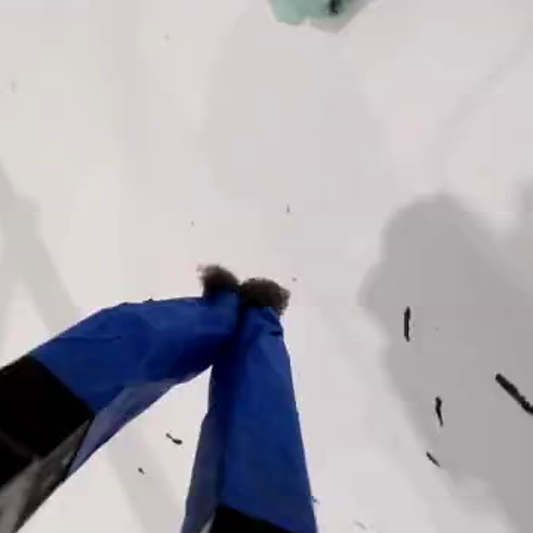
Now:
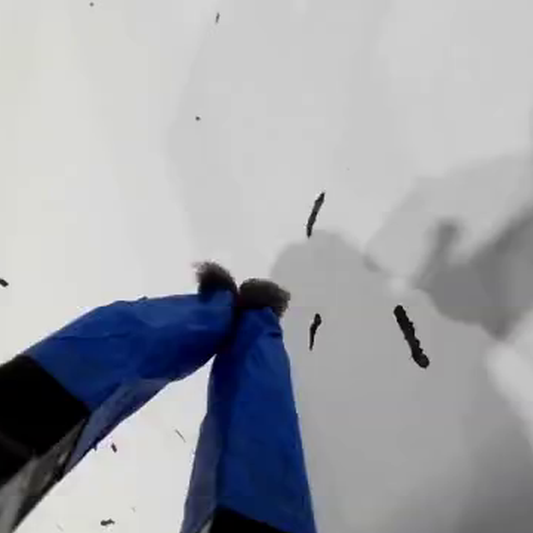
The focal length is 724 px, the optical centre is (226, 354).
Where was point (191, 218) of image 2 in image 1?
[322, 361]
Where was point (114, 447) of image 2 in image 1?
out of view
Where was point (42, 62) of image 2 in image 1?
[180, 284]
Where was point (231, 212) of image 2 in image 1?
[352, 347]
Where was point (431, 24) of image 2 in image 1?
[461, 181]
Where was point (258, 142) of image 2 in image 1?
[359, 293]
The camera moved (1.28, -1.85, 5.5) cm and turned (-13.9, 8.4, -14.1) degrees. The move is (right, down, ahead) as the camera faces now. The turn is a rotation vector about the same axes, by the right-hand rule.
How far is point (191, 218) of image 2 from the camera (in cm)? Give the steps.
Match in image 1: (322, 361)
Lens distortion: small
Without the rotation = (322, 361) rotated by (13.9, -8.4, 14.1) degrees = (234, 195)
Parallax in x = 234 − 191 = 43 px
Pixels from centre = 234 − 226 = 8 px
Depth = (focal length × move right − pixels from centre × move ahead) ÷ parallax = (724 × 1.28 − 8 × 5.5) ÷ 43 = (926.72 − 44) ÷ 43 = 882.72 ÷ 43 = 20.5 cm
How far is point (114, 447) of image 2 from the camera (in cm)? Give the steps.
Match in image 1: out of view, so can't triangulate
Depth by eye ≈ 23.4 cm
